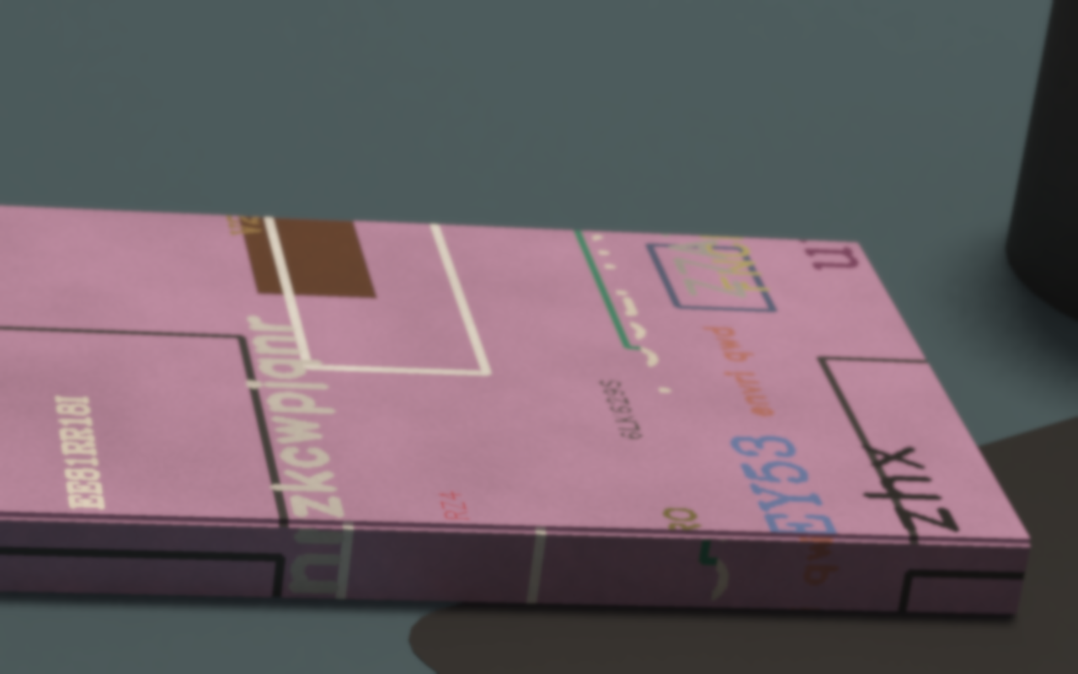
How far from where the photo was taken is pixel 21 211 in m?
0.707

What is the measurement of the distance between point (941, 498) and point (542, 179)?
165 mm

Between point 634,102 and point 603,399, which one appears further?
point 634,102

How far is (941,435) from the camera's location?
2.197ft

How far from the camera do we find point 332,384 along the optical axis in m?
0.658

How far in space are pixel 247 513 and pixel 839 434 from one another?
0.112 m

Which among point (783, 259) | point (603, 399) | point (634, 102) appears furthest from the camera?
point (634, 102)

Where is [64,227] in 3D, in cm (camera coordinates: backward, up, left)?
(-70.2, 2.0, 8.6)

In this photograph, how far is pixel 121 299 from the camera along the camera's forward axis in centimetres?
67.8

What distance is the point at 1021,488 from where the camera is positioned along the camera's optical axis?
27.01 inches

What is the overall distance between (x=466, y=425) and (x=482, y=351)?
0.098 feet

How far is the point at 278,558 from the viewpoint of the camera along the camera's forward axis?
2.016 feet

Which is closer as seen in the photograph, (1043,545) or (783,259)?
(1043,545)

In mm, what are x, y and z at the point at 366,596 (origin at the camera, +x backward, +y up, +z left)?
(-620, -42, 28)

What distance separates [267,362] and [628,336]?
0.069m

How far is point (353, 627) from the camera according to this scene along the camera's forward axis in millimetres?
612

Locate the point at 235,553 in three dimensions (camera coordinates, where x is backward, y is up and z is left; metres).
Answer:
(-0.613, -0.034, 0.048)

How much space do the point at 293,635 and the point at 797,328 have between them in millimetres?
137

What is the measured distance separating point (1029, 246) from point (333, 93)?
153 mm

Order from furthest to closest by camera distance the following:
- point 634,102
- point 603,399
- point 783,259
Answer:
point 634,102 → point 783,259 → point 603,399

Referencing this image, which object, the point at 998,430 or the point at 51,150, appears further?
the point at 51,150

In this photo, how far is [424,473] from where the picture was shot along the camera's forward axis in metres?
0.633

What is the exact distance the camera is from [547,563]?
2.045ft
